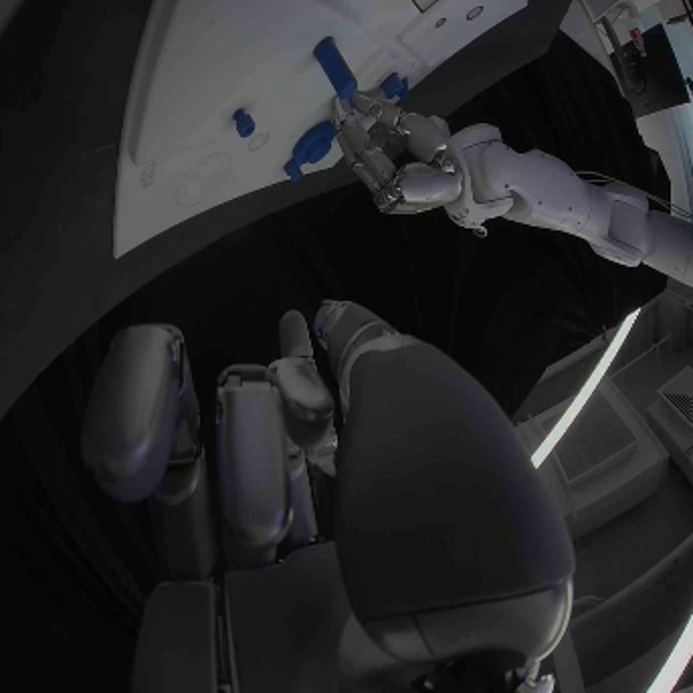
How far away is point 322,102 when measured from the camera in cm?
23.8

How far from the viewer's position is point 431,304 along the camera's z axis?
94.6 cm

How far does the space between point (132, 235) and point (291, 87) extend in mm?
162

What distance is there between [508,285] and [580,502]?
6.912 ft

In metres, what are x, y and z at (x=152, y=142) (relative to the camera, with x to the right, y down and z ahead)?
(-0.115, -0.099, 0.124)

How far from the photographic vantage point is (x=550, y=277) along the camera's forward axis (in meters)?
1.03

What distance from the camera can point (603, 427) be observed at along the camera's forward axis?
6.333ft

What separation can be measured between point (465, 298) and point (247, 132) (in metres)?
0.96

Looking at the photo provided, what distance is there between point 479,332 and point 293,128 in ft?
3.25

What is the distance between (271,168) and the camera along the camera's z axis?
0.30 meters

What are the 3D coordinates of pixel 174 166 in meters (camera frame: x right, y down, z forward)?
(-0.126, -0.108, 0.165)

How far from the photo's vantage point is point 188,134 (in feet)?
0.48

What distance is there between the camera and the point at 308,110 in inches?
9.27

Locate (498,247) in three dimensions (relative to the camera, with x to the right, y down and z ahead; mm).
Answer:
(585, -321, 946)

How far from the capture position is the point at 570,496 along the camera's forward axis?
6.074ft

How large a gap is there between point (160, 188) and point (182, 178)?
0.02 meters

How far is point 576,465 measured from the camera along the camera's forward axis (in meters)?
1.96

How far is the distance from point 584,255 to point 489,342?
0.71 metres
